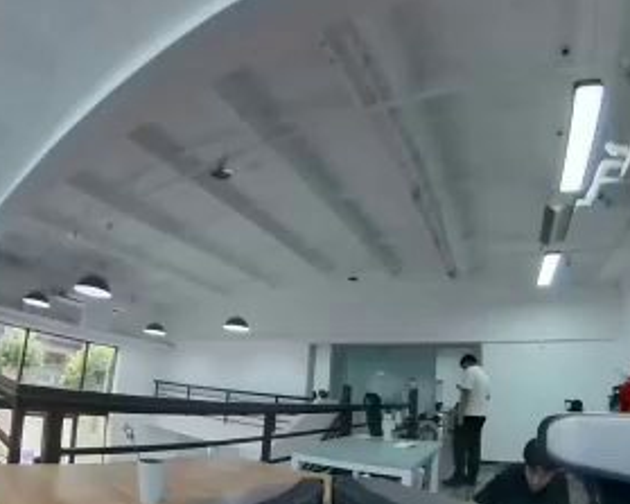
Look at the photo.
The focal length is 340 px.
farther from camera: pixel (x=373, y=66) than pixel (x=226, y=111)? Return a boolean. False
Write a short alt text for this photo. Tilted view of a bright indoor workspace
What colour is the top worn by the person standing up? White
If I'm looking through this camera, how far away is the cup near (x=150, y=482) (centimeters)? Around 77 centimeters.
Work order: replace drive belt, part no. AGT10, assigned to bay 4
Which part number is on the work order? AGT10
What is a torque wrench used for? Tightening bolts to a set torque
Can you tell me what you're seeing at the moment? I see a large white room with beams across the ceiling, hanging lamps, dark railings, tables, a person standing near the back and another person low down at the bottom right.
